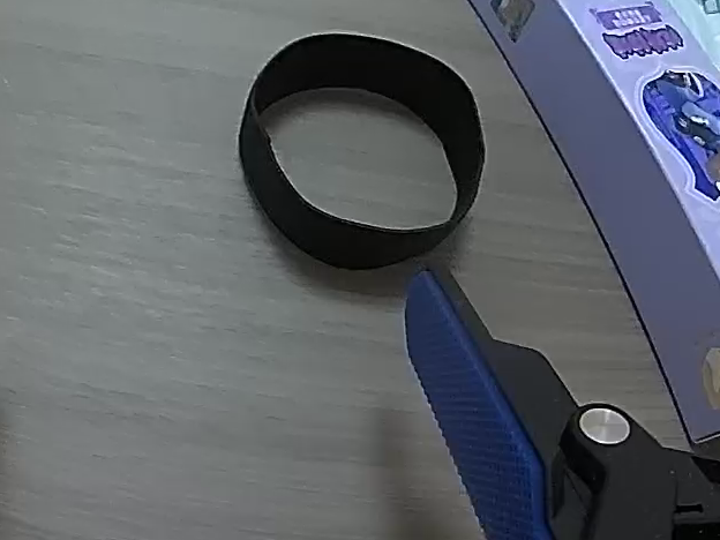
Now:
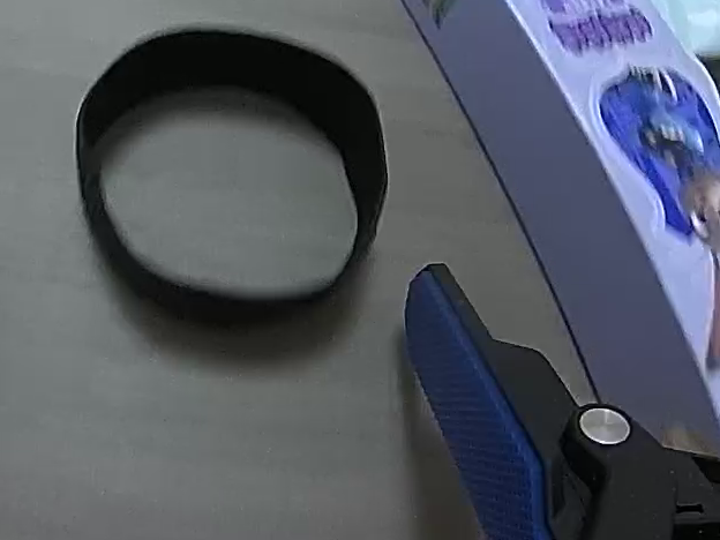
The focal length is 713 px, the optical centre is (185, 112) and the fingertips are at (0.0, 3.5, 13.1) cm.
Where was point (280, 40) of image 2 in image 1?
[391, 42]
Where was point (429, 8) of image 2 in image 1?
[506, 27]
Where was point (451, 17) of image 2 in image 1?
[525, 34]
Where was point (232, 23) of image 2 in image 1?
[343, 31]
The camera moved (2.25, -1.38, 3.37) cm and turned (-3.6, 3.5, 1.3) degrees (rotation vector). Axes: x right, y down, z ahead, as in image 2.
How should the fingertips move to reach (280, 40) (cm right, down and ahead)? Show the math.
Same point in image 1: (391, 42)
Lens distortion: too large to triangulate
Depth by eye: about 14.4 cm
Right of the camera = (x - centre x) * depth / focal length = (280 - 185) * 14.4 / 713 = 1.9 cm
Down from the camera = (y - centre y) * depth / focal length = (40 - 112) * 14.4 / 713 = -1.5 cm
Offset = (right, down, depth) - fingertips = (1.9, -1.5, 14.4) - (0.0, 3.5, 13.1) = (1.9, -5.0, 1.3) cm
Between the fingers? no
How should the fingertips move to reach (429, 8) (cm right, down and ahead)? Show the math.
Same point in image 1: (506, 27)
Lens distortion: too large to triangulate
Depth by eye: about 15.7 cm
Right of the camera: about 5.7 cm
Down from the camera: about -2.4 cm
Offset = (right, down, depth) - fingertips = (5.7, -2.4, 15.7) - (0.0, 3.5, 13.1) = (5.7, -5.9, 2.6) cm
Between the fingers? no
